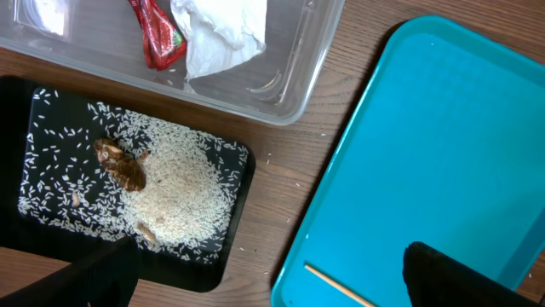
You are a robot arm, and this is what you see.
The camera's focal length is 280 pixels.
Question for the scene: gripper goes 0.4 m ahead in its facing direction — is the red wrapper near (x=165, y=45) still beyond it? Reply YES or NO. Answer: NO
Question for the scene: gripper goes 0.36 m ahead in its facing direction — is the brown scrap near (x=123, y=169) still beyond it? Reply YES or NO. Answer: NO
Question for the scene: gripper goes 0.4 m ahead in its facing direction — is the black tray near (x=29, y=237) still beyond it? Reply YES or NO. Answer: NO
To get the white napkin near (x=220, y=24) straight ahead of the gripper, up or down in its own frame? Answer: up
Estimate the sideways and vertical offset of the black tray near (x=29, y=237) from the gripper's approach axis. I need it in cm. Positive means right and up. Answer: (-29.3, -16.2)
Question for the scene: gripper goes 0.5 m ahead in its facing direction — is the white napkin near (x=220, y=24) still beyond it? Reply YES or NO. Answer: NO
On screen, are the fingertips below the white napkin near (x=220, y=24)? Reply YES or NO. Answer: YES
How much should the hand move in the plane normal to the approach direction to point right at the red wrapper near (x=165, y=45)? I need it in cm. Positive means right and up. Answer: (-10.8, 4.8)
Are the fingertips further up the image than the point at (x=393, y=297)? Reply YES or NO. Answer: YES
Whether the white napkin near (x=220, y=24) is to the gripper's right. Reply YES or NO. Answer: NO
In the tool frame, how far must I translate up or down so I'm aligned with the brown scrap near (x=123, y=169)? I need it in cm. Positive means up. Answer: -7.6
